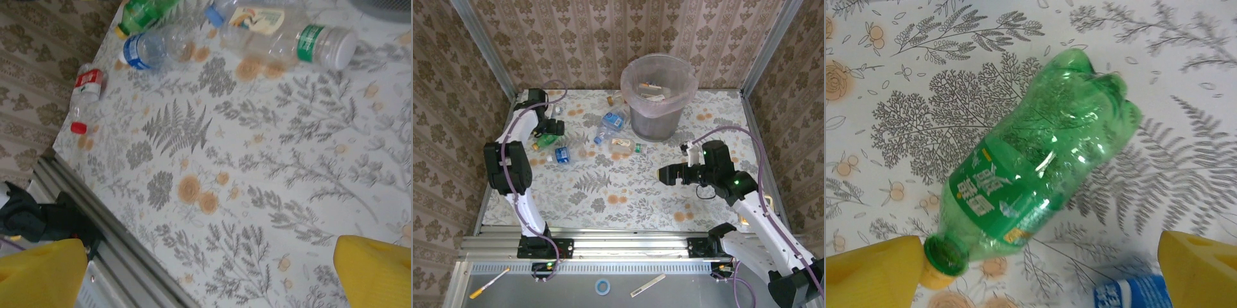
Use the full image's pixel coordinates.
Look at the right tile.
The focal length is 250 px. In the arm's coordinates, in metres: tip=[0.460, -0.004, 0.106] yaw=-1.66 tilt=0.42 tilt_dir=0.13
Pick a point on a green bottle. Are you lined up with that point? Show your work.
Green bottle: at (1031, 183)
Going straight down, the gripper lands at: (1044, 218)
Offset right in the picture ≈ -0.006 m
Offset up in the picture ≈ 0.019 m
Picture right, in the arm's axes = (cos(yaw), sin(yaw)) = (cos(-1.66), sin(-1.66)) = (-0.089, -0.996)
Picture up, in the arm's axes = (-sin(yaw), cos(yaw)) = (0.996, -0.089)
Move = offset right × picture right + offset up × picture up = -0.006 × (-0.089, -0.996) + 0.019 × (0.996, -0.089) = (0.019, 0.004) m
Goal = tip + move = (0.460, -0.004) + (0.019, 0.004) = (0.479, 0.000) m
Distance to move = √(0.019² + 0.004²) = 0.019 m
Lined up (within 0.02 m)? 0.019 < 0.02, so yes
